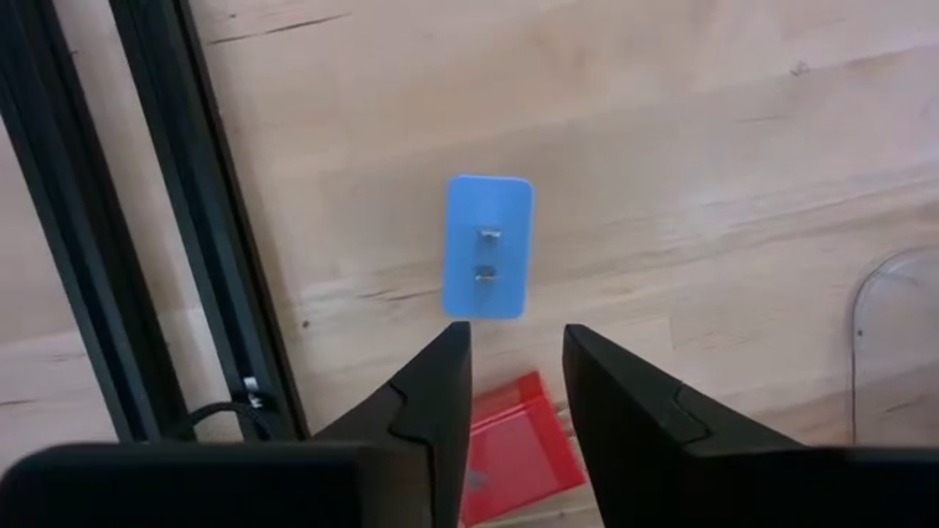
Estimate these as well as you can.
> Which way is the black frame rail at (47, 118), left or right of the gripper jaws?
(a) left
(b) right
a
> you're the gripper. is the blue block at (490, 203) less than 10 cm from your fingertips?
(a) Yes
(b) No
a
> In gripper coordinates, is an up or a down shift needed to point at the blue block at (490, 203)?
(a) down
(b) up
b
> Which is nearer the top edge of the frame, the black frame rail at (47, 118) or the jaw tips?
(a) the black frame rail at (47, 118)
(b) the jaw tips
a
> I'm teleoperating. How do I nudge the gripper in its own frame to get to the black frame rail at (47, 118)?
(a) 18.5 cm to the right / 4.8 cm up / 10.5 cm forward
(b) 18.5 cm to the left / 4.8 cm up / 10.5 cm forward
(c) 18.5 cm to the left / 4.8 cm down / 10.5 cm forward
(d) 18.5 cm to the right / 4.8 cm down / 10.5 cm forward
b
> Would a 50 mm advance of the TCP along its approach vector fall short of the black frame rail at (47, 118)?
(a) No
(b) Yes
b
